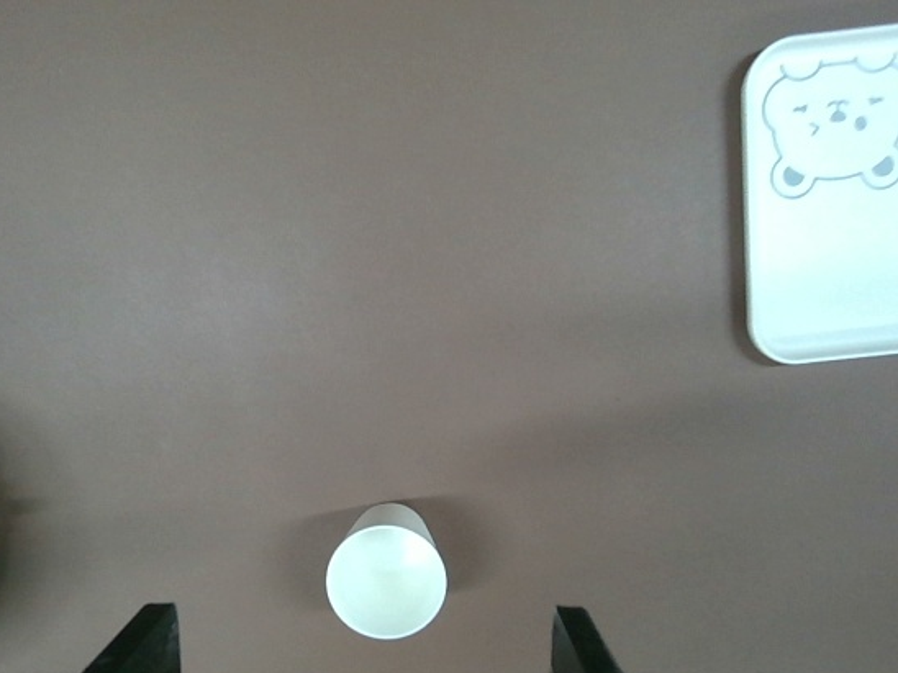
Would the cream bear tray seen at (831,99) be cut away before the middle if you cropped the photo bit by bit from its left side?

no

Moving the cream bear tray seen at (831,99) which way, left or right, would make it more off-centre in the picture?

right

